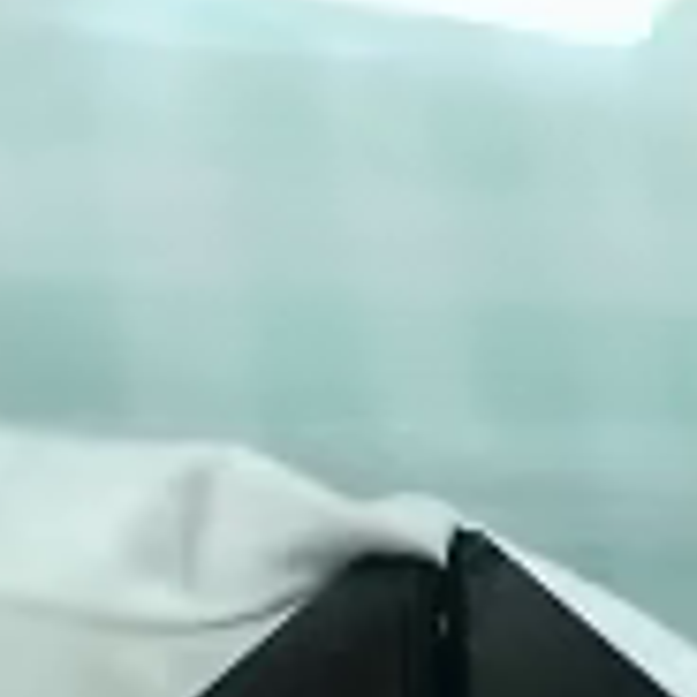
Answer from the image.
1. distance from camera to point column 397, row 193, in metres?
about 0.563 metres
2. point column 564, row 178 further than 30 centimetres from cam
yes
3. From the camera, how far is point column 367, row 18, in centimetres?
about 58.2 centimetres
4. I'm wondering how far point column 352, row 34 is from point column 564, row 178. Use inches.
about 3.4 inches
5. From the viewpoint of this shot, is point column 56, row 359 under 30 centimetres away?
no
